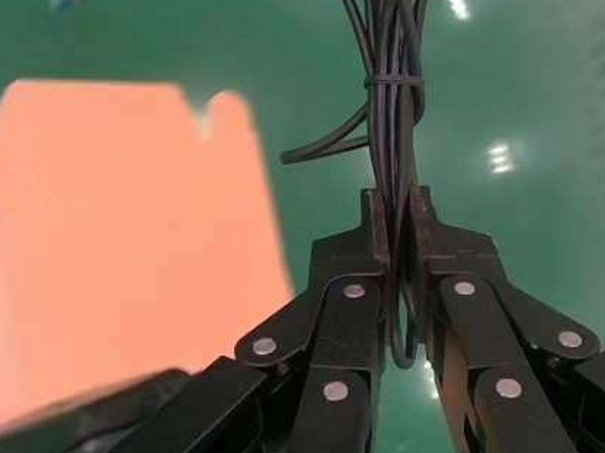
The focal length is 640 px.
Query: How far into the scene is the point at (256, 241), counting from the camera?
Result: 0.557 m from the camera.
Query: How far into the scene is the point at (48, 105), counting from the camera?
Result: 0.463 m from the camera.
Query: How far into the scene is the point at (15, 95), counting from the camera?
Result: 0.449 m from the camera.
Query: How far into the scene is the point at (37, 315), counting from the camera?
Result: 0.430 m from the camera.
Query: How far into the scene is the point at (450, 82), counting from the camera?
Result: 0.926 m from the camera.
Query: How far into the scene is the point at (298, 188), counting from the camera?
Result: 0.655 m from the camera.
